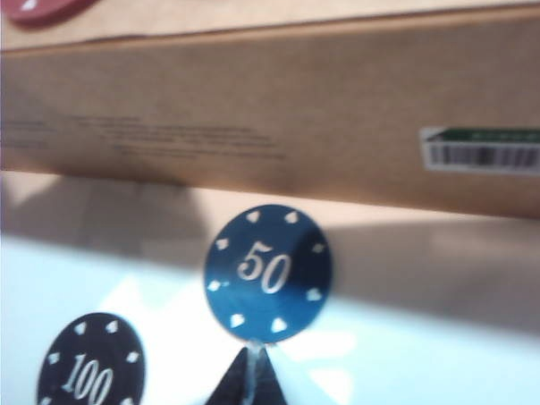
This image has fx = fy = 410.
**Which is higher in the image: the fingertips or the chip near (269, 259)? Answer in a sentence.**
In the image, the chip near (269, 259) appears higher than the fingertips.

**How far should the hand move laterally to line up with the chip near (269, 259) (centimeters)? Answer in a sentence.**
Laterally, the chip near (269, 259) lies away from the gripper tips by 0.2 cm to the right.

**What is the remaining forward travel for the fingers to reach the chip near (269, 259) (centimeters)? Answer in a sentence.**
The approach depth from the fingertips to the chip near (269, 259) is about 2.5 cm.

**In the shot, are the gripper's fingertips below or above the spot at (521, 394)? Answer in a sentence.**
The gripper's fingertips appear above the spot at (521, 394) in the shot.

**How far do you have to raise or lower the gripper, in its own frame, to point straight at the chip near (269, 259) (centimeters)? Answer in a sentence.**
In the gripper's frame, the chip near (269, 259) sits relative to its pointing line, up or down, at 0.6 cm up.

